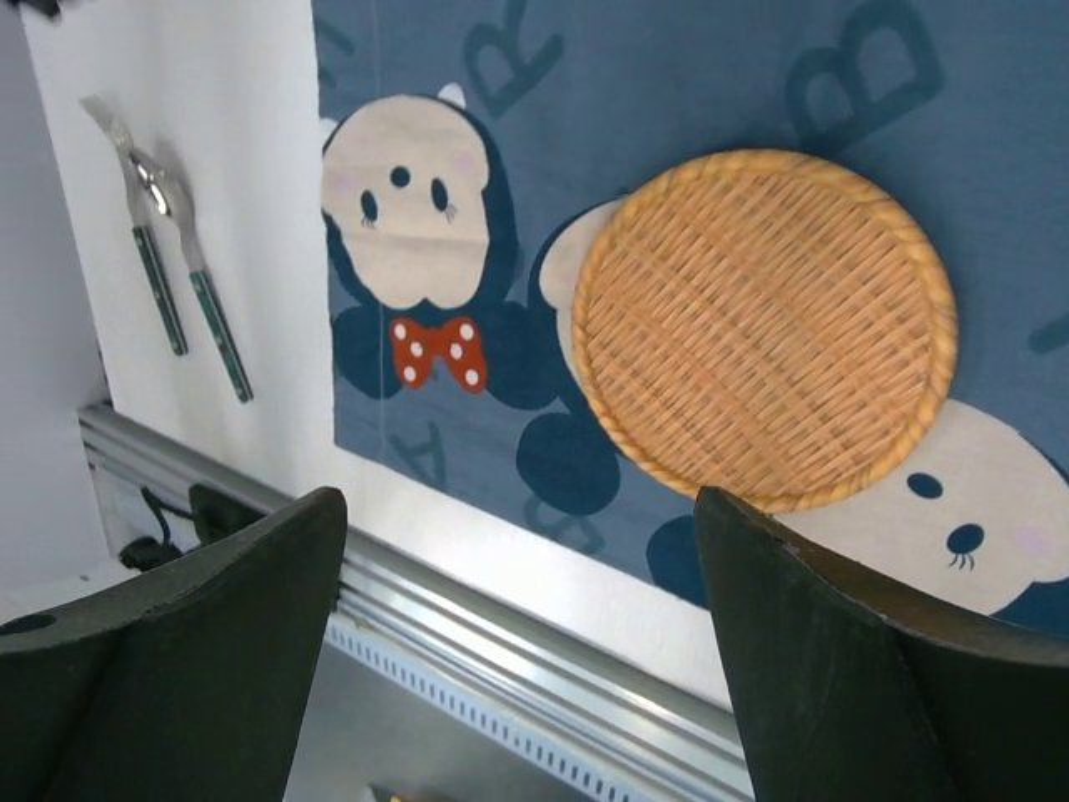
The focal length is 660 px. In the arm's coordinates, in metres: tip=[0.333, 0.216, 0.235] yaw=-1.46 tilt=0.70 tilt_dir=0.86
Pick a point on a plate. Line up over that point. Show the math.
Plate: pixel (765, 326)
Spot straight below the gripper: (739, 310)
Error right in the picture ≈ 0.013 m
Error up in the picture ≈ -0.007 m
Picture right, in the arm's axes = (cos(yaw), sin(yaw)) = (cos(-1.46), sin(-1.46)) = (0.111, -0.994)
Picture up, in the arm's axes = (-sin(yaw), cos(yaw)) = (0.994, 0.111)
Move = error right · picture right + error up · picture up = 0.013 · (0.111, -0.994) + (-0.007) · (0.994, 0.111) = (-0.006, -0.014) m
Goal = tip + move = (0.333, 0.216) + (-0.006, -0.014) = (0.327, 0.202) m
Distance to move = √((-0.006)² + (-0.014)²) = 0.015 m
Lined up before the move (within 0.02 m)? 0.015 < 0.02, so yes
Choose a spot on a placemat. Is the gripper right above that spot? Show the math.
Placemat: pixel (667, 84)
Spot straight below the gripper: (739, 310)
Error right in the picture ≈ -0.047 m
Error up in the picture ≈ 0.102 m
Picture right, in the arm's axes = (cos(yaw), sin(yaw)) = (cos(-1.46), sin(-1.46)) = (0.111, -0.994)
Picture up, in the arm's axes = (-sin(yaw), cos(yaw)) = (0.994, 0.111)
Move = error right · picture right + error up · picture up = -0.047 · (0.111, -0.994) + 0.102 · (0.994, 0.111) = (0.096, 0.058) m
Goal = tip + move = (0.333, 0.216) + (0.096, 0.058) = (0.429, 0.274) m
Distance to move = √(0.096² + 0.058²) = 0.112 m
Lined up (within 0.02 m)? 0.112 ≥ 0.02, so no
